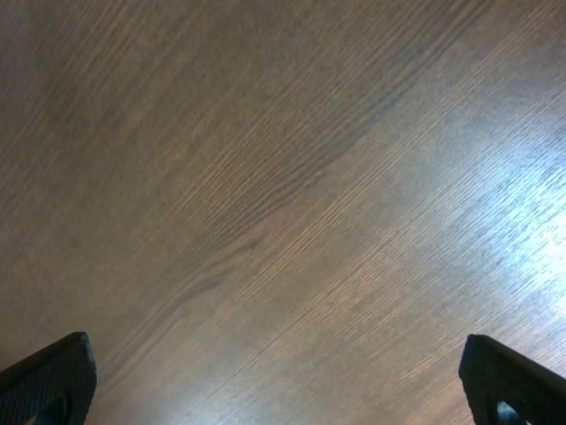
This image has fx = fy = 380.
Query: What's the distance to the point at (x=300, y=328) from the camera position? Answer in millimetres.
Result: 339 mm
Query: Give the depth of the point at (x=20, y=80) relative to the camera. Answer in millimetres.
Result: 294 mm
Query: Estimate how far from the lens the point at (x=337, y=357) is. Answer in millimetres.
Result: 345 mm
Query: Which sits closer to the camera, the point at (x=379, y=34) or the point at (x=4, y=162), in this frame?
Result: The point at (x=379, y=34)
